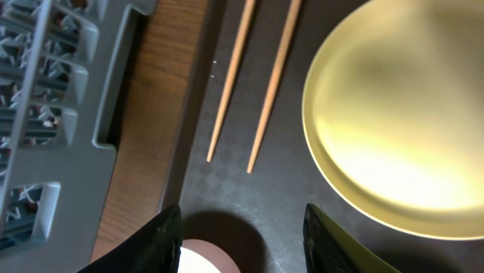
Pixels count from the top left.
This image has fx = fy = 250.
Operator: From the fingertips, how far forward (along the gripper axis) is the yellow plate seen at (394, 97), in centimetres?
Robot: 12.1 cm.
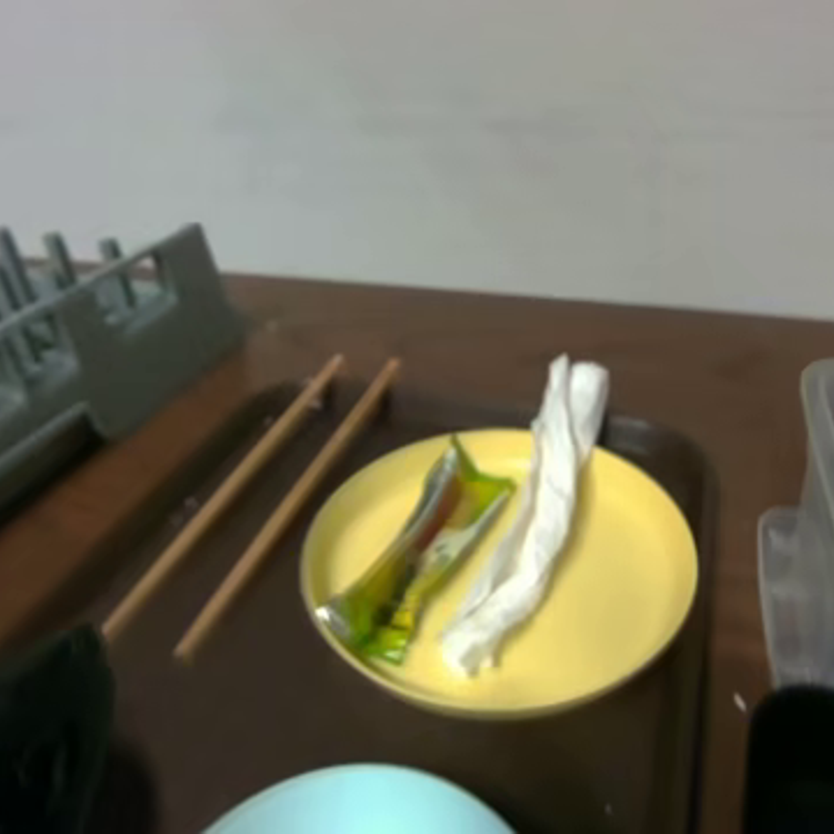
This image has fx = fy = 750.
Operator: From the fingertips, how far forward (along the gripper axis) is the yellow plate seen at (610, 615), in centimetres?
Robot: 20.2 cm.
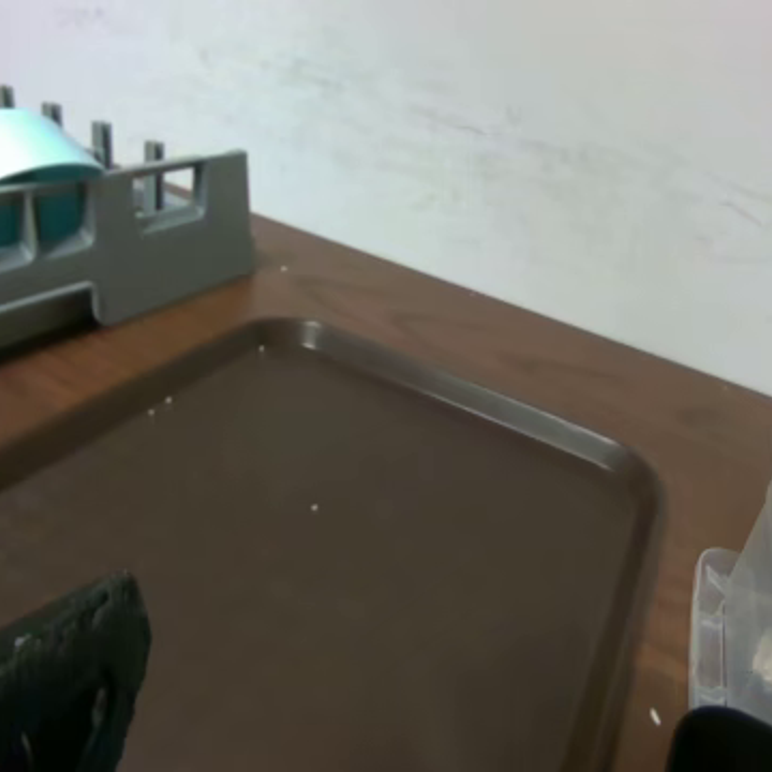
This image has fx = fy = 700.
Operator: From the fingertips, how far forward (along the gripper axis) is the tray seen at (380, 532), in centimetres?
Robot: 21.3 cm.
